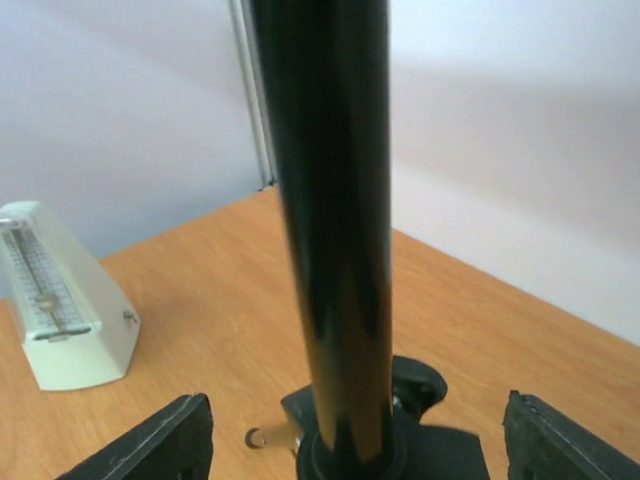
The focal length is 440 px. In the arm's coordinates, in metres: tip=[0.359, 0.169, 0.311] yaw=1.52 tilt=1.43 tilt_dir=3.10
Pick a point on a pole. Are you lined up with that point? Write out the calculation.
Pole: at (321, 53)
Where the gripper would land if lowered vertically: (357, 419)
Offset right in the picture: about -0.003 m
Offset up in the picture: about 0.004 m
Picture right, in the arm's axes = (cos(yaw), sin(yaw)) = (cos(1.52), sin(1.52)) = (0.051, 0.999)
Picture up, in the arm's axes = (-sin(yaw), cos(yaw)) = (-0.999, 0.051)
Move = offset right * picture right + offset up * picture up = -0.003 * (0.051, 0.999) + 0.004 * (-0.999, 0.051) = (-0.004, -0.003) m
Goal = tip + move = (0.359, 0.169) + (-0.004, -0.003) = (0.355, 0.166) m
Length of the move = sqrt((-0.004)^2 + (-0.003)^2) = 0.005 m
Lined up (within 0.02 m)? 0.005 < 0.02, so yes
